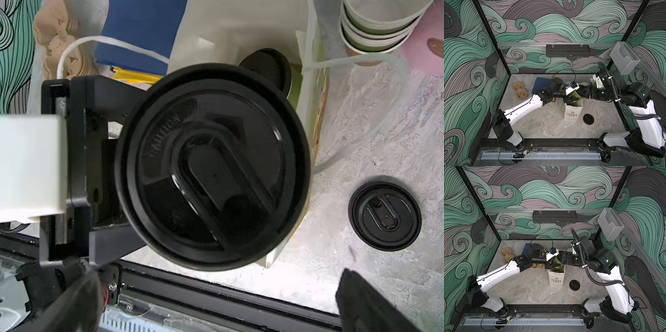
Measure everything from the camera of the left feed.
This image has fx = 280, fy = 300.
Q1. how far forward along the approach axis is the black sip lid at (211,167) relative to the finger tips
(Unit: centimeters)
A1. Counting only the direction the gripper points, the black sip lid at (211,167) is ahead of the jaw tips by 3.5 cm.

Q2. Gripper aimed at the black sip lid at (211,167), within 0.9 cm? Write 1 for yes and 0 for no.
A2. 0

